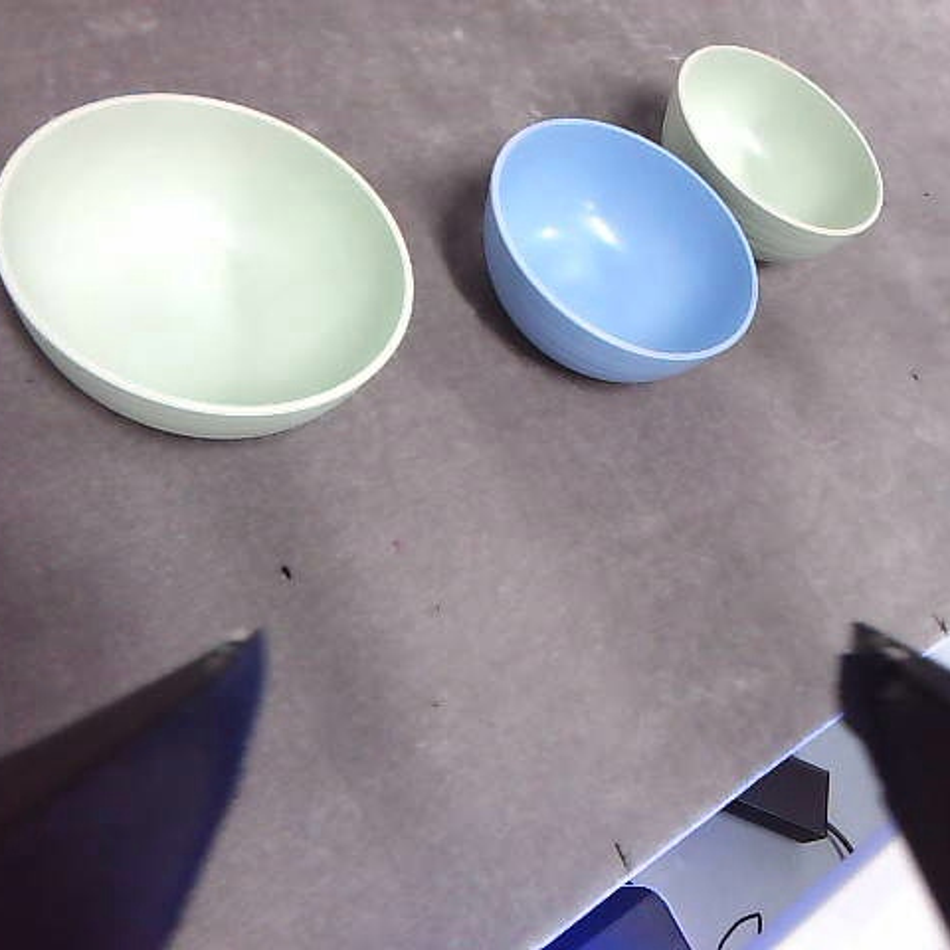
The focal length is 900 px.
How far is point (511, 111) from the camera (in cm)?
50.5
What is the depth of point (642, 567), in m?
0.396
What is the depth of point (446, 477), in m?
0.375
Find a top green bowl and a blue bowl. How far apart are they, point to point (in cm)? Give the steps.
Top green bowl: pixel (196, 258), depth ≈ 36.4 cm
Blue bowl: pixel (618, 258), depth ≈ 46.7 cm
Difference in the image plane ≈ 17.9 cm
Depth difference = 46.7 − 36.4 = 10.3 cm
Total distance = √(difference in the image plane² + depth difference²) = √(17.9² + 10.3²) = 20.7 cm
